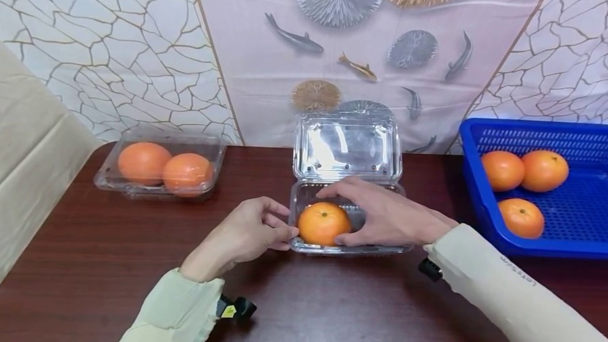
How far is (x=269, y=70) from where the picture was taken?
1.621 ft

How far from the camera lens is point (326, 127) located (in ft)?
1.878

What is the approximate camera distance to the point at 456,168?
1.992 feet

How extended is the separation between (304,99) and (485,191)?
1.024ft

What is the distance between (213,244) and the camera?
0.345 metres

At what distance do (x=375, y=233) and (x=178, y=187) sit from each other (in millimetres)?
313

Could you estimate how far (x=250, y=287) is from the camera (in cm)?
46.0

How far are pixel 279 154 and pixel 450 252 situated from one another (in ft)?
1.359

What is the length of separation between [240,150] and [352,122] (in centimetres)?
23.0

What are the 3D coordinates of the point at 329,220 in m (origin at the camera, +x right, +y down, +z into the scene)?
(0.036, 0.076, 0.446)

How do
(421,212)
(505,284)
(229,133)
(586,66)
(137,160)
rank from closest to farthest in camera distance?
(505,284)
(421,212)
(586,66)
(137,160)
(229,133)

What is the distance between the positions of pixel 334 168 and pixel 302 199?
0.078 m

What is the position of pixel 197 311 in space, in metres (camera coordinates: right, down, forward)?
(-0.105, 0.153, 0.326)

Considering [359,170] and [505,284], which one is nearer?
[505,284]

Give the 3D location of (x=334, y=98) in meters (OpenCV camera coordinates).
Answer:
(0.050, -0.129, 0.535)

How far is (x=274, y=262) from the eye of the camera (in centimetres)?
48.3

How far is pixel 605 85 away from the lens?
459 millimetres

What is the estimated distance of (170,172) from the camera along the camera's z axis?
0.529 meters

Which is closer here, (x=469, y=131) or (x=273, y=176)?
(x=469, y=131)

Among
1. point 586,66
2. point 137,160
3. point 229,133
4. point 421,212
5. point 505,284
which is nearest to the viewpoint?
point 505,284

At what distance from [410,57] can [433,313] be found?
39.0 cm

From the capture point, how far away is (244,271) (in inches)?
18.86

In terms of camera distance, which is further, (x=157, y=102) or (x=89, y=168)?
(x=89, y=168)
